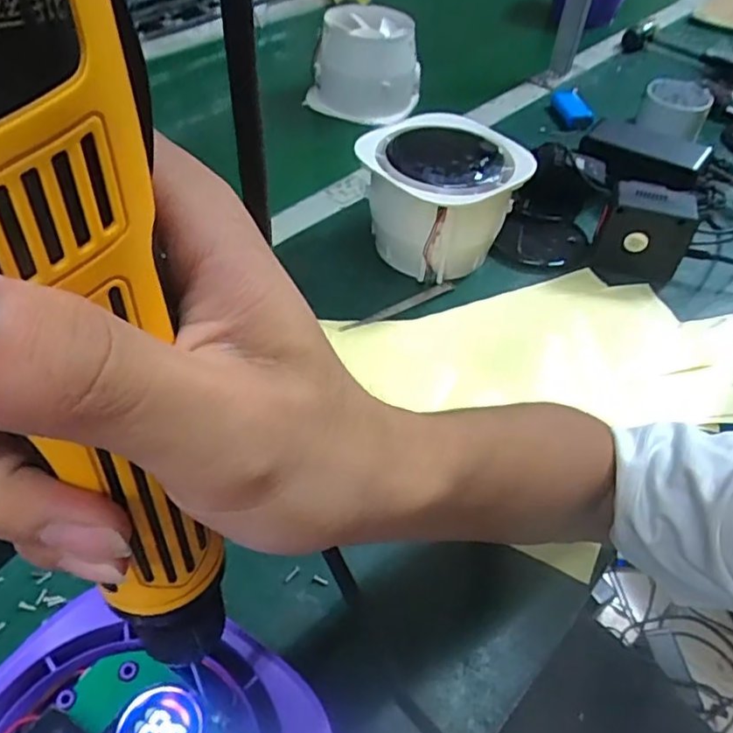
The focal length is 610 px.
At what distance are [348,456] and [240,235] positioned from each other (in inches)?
2.08

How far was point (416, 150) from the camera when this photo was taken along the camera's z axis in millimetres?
548

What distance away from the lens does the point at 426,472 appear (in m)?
0.17

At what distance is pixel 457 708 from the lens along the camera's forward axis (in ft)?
1.10

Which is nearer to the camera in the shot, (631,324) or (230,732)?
(230,732)

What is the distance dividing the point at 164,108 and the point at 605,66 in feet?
2.36

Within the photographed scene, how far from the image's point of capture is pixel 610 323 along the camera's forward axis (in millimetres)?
565

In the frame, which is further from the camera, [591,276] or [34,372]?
[591,276]

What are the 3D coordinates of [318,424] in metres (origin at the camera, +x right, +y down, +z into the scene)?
(-0.010, 0.012, 0.128)

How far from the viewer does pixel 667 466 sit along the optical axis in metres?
0.32

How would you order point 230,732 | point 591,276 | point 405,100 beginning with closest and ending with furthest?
point 230,732 → point 591,276 → point 405,100

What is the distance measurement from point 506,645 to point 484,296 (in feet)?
1.02

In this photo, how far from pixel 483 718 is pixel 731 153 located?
740 millimetres

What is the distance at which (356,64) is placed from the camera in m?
0.73

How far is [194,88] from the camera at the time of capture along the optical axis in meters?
1.00

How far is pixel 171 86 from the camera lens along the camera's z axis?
39.66 inches

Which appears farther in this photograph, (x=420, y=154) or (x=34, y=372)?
(x=420, y=154)

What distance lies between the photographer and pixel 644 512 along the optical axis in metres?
0.31

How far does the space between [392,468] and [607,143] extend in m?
0.63

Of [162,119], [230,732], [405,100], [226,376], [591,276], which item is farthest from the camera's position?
[162,119]

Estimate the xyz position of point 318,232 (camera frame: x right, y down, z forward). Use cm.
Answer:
(-4.8, -13.4, 61.2)

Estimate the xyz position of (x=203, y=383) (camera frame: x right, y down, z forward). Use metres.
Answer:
(-0.027, 0.003, 0.103)

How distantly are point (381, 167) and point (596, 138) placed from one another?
279 millimetres
